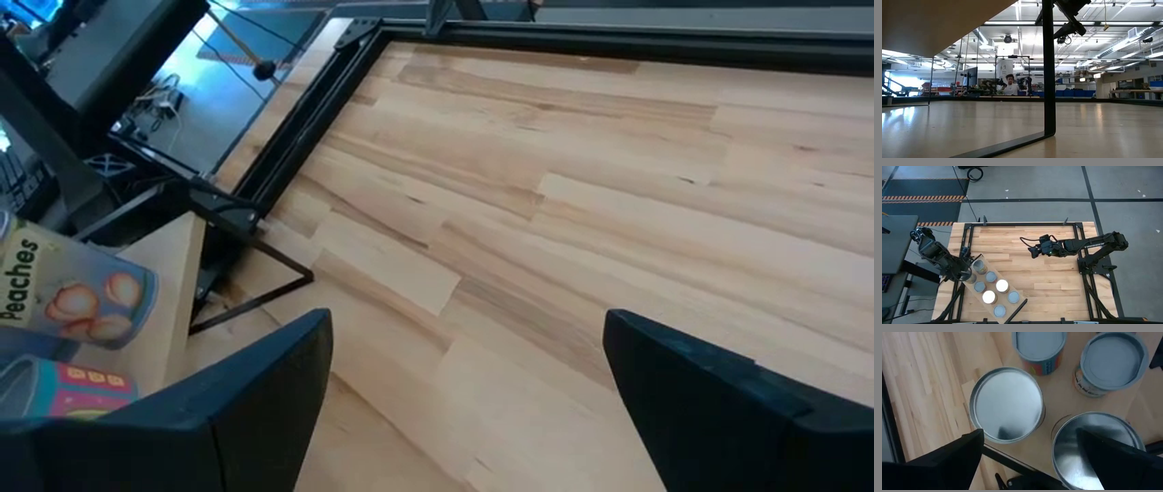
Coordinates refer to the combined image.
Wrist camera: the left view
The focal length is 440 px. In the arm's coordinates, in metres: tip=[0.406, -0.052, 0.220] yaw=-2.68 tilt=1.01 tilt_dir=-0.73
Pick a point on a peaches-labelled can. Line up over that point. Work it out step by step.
Peaches-labelled can: pixel (61, 295)
Where the gripper would land: (630, 440)
Error right in the image ≈ -0.297 m
Error up in the image ≈ 0.079 m
Image right, in the arm's axes = (cos(yaw), sin(yaw)) = (cos(-2.68), sin(-2.68)) = (-0.895, -0.445)
Image up, in the arm's axes = (-sin(yaw), cos(yaw)) = (0.445, -0.895)
Move = error right · image right + error up · image up = -0.297 · (-0.895, -0.445) + 0.079 · (0.445, -0.895) = (0.301, 0.061) m
New position = tip + move = (0.406, -0.052) + (0.301, 0.061) = (0.707, 0.009) m
Distance to move = √(0.301² + 0.061²) = 0.307 m
Already lined up (within 0.02 m)? 0.307 ≥ 0.02, so no
